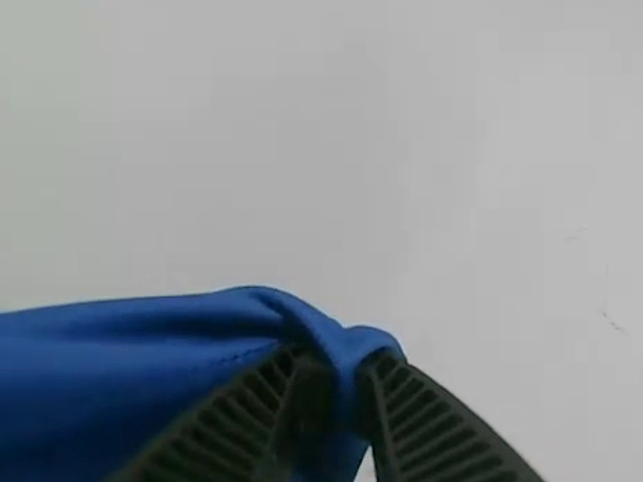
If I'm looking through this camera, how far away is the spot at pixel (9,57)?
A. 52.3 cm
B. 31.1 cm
A
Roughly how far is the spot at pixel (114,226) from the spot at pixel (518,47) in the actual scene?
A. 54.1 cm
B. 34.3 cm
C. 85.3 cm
B
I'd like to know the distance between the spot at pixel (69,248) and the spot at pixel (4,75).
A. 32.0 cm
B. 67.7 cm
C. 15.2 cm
C
